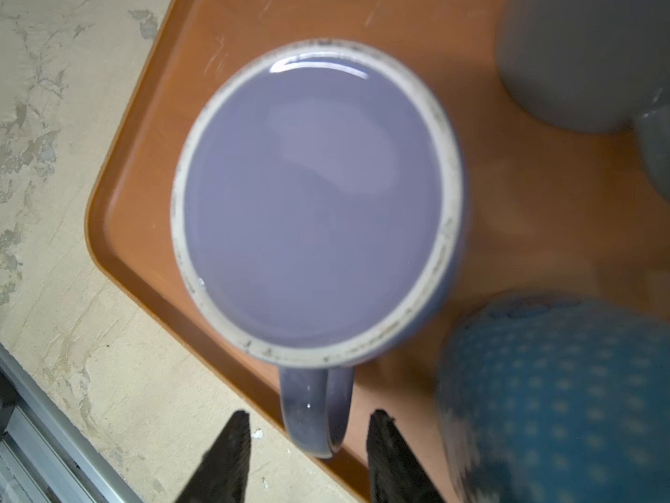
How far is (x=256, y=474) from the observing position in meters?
0.17

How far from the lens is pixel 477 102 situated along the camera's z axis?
14.9 cm

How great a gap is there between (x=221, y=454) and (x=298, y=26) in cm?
19.1

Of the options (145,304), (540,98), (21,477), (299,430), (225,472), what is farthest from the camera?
(21,477)

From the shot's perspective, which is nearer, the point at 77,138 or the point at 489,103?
the point at 489,103

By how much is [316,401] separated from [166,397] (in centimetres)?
14.5

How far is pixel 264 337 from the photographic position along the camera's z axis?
7.4 cm

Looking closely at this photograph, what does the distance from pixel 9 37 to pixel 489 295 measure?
41.1cm

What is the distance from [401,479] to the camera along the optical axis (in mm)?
66

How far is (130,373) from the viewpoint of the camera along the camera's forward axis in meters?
0.20

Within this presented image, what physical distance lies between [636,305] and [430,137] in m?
0.12

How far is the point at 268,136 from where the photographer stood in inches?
3.13

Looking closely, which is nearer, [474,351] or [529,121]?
[474,351]

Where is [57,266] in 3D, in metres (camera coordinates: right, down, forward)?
(-0.207, 0.010, 0.219)

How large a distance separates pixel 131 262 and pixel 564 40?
0.23m

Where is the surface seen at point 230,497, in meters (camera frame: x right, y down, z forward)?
(-0.024, 0.052, 0.069)

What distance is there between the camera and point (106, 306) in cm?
20.4

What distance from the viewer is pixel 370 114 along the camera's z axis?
7.3 centimetres

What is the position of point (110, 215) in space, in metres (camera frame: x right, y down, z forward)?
(-0.152, -0.023, 0.202)

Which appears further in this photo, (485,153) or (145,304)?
(145,304)

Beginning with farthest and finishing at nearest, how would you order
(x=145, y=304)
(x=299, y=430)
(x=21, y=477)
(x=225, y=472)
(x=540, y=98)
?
(x=21, y=477), (x=145, y=304), (x=540, y=98), (x=299, y=430), (x=225, y=472)

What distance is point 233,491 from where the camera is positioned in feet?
0.23

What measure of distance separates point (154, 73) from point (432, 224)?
211 mm
